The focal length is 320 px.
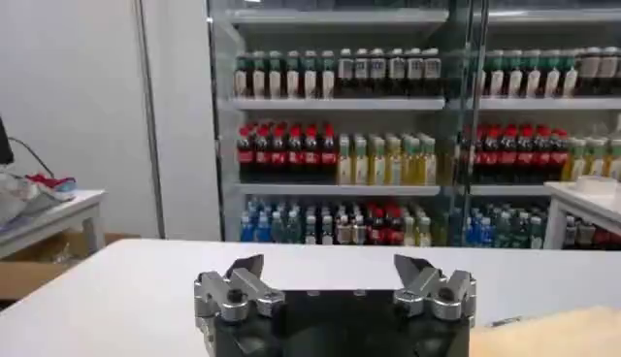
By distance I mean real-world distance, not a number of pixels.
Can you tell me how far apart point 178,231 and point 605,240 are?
225.5cm

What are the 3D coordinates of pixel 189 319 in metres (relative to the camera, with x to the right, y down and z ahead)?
(-0.158, 0.178, 0.414)

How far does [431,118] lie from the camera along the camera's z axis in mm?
1470

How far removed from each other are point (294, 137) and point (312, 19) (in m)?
0.471

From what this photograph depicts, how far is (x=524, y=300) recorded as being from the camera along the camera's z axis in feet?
1.492

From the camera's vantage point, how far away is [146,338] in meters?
0.380

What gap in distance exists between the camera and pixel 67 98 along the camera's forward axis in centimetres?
196.2

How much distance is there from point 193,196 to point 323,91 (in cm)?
115.7

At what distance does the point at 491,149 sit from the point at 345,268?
3.620 feet

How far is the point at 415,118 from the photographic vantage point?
164.4 cm

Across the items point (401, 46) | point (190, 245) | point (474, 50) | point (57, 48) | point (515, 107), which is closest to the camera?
point (190, 245)

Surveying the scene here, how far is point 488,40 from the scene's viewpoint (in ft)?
4.802

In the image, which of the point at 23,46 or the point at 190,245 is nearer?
the point at 190,245

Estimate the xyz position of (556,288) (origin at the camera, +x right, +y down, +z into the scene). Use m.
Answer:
(0.373, 0.161, 0.484)

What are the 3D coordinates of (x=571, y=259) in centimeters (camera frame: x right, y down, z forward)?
(47.2, 13.9, 57.4)

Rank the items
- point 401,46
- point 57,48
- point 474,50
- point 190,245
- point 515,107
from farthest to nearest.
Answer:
point 57,48
point 401,46
point 515,107
point 474,50
point 190,245

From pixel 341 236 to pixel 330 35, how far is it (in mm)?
936

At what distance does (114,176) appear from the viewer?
6.694 feet

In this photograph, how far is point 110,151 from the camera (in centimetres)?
201.1

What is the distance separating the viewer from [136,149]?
1995 millimetres

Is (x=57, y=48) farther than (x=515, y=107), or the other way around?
(x=57, y=48)

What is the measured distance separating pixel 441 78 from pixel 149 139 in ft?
5.496
